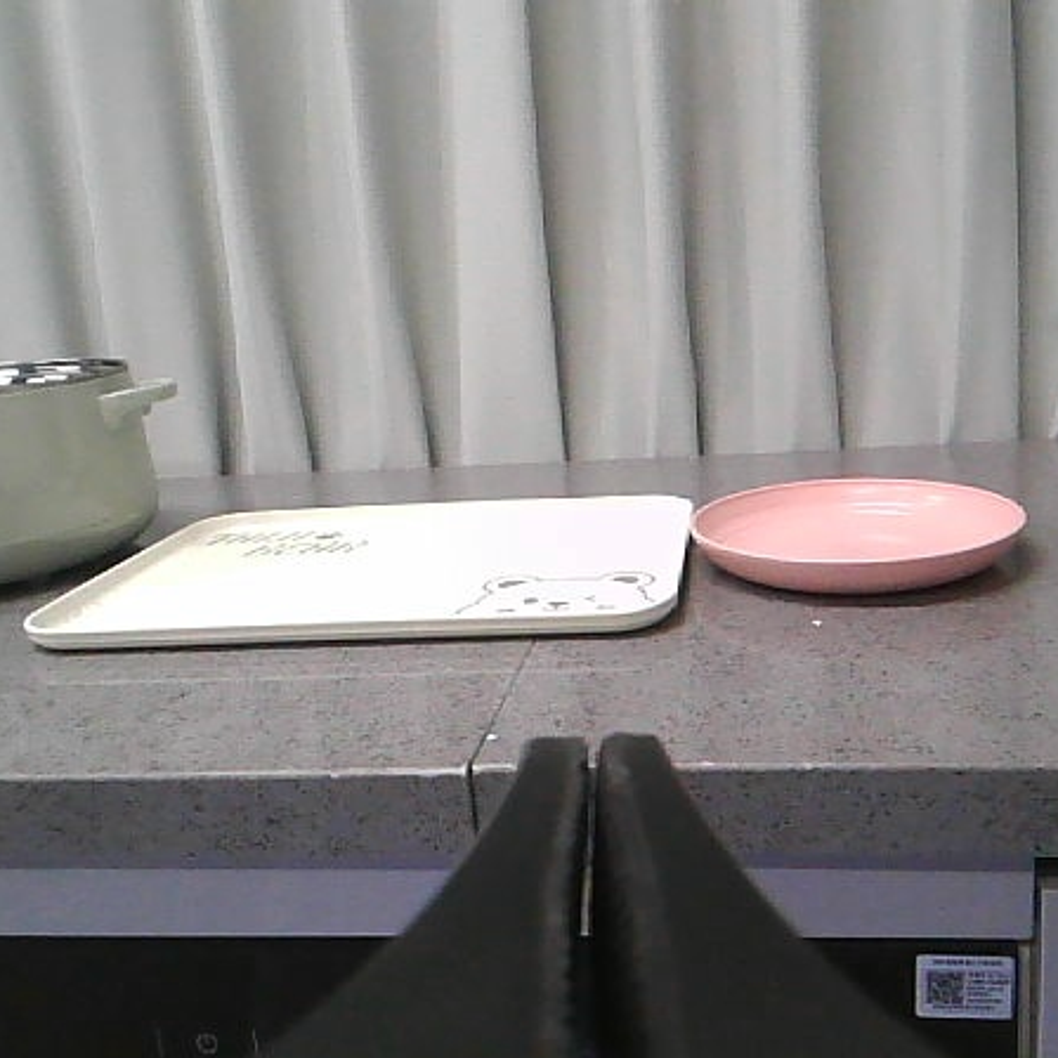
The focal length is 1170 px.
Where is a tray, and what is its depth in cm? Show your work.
Position in the image: (586, 565)
Endpoints: (89, 582), (684, 561)
Size in pixels = sqrt((684 - 89)^2 + (582 - 561)^2) = 595 px
Real size ≈ 37.9 cm
Distance = focal length * real size / size in pixels = 1170 * 37.9 / 595 = 74.5 cm
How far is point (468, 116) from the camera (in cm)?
103.8
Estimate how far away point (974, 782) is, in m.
0.460
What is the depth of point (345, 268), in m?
1.102
